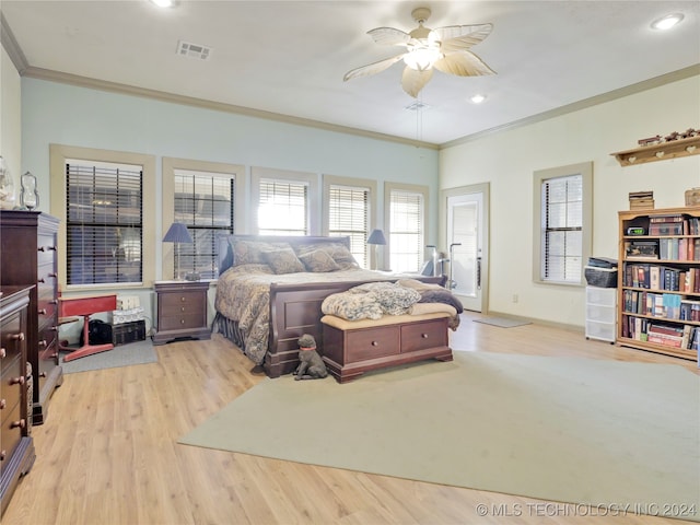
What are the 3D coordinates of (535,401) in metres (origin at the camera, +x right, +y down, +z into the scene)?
(1.32, 1.00, 2.80)

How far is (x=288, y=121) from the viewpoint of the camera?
5.62 meters

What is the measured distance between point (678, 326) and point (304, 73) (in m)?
4.73

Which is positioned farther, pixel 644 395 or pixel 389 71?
pixel 389 71

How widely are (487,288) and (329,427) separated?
4620 millimetres

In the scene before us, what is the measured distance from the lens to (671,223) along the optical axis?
4020mm

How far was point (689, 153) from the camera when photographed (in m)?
4.06

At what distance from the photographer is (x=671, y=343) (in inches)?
158

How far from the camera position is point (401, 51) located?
383cm

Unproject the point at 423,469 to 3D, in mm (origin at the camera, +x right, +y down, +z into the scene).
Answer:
(369, 1037, 1965)

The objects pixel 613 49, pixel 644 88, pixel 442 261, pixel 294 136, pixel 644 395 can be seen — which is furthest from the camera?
pixel 442 261

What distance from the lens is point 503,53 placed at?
3738 millimetres

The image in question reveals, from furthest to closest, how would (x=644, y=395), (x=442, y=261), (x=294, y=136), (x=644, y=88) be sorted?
(x=442, y=261) → (x=294, y=136) → (x=644, y=88) → (x=644, y=395)

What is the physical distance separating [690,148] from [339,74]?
373 centimetres

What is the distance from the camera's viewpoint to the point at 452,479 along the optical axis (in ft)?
6.18

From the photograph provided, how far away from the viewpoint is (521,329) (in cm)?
521

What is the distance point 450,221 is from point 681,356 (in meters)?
3.89

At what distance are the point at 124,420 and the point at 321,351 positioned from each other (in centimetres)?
160

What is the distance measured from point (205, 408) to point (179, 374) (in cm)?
83

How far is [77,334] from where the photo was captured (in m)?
4.38

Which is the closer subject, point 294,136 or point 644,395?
point 644,395

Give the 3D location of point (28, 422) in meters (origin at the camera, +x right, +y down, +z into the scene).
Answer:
(-1.69, 0.84, 2.07)

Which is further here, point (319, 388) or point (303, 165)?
point (303, 165)
